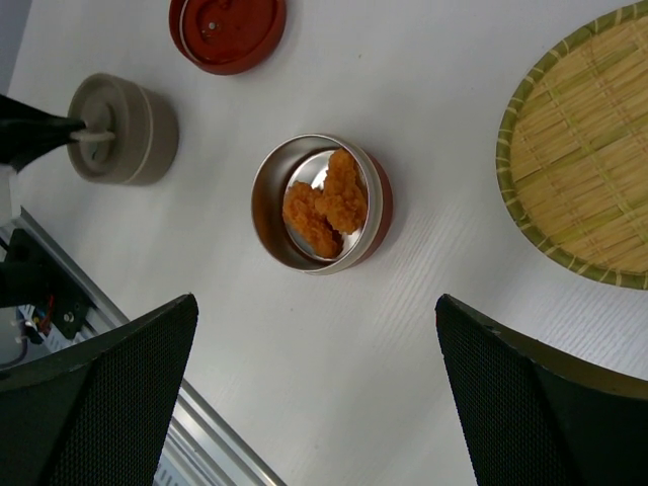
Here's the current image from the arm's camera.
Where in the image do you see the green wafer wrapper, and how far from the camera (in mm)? This photo doesn't show any green wafer wrapper.
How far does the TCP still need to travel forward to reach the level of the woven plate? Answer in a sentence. Measured along the approach axis, the fingertips are short of the woven plate by 141 mm.
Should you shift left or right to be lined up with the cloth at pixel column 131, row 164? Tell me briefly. I can't find the cloth in this picture.
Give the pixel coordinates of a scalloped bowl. No scalloped bowl in view, so I can't say.
